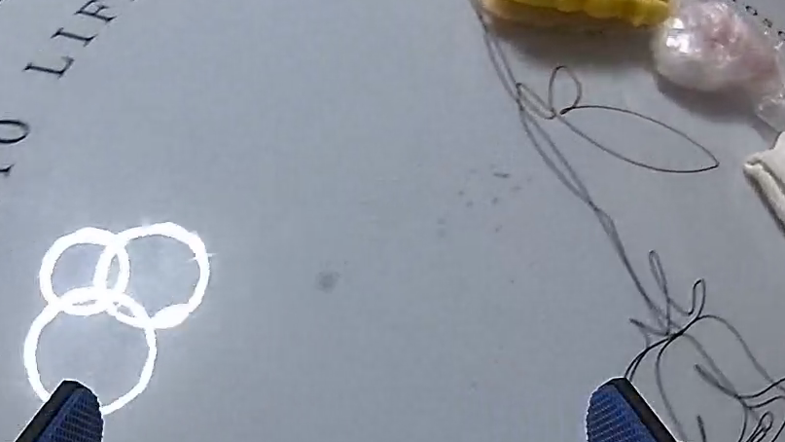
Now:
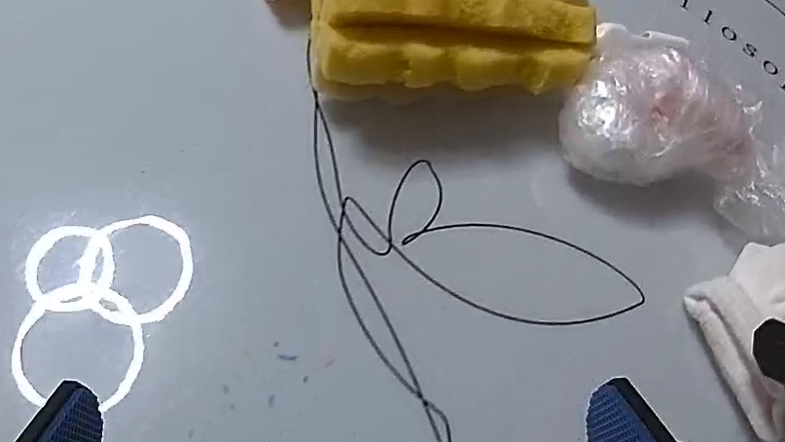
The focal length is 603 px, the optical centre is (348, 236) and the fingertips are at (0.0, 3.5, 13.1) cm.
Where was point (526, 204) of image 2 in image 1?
[633, 99]
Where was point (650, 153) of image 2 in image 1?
[713, 67]
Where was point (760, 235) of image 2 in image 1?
out of view
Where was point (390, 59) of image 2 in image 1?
out of view
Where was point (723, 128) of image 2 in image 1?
[758, 55]
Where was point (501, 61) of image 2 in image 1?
[615, 0]
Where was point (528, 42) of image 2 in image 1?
out of view
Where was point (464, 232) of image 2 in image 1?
[598, 110]
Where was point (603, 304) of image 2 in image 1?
[691, 163]
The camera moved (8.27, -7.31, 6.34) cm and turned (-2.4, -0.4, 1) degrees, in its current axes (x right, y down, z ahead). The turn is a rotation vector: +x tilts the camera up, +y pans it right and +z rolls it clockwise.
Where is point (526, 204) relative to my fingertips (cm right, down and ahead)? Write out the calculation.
Match in image 1: (633, 99)
Lens distortion: too large to triangulate
Estimated depth ≈ 21.2 cm
Right of the camera ≈ 6.5 cm
Down from the camera ≈ -1.1 cm
From the fingertips = (right, down, depth) − fingertips = (6.5, -1.1, 21.2) − (0.0, 3.5, 13.1) = (6.5, -4.6, 8.1) cm
Would closing now pinch that exact spot? no
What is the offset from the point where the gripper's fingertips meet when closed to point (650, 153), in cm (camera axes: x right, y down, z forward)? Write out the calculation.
Match in image 1: (713, 67)
Lens distortion: too large to triangulate
Estimated depth ≈ 19.6 cm
Right of the camera ≈ 10.9 cm
Down from the camera ≈ -3.0 cm
From the fingertips = (right, down, depth) − fingertips = (10.9, -3.0, 19.6) − (0.0, 3.5, 13.1) = (10.9, -6.5, 6.5) cm
Would closing now pinch that exact spot? no
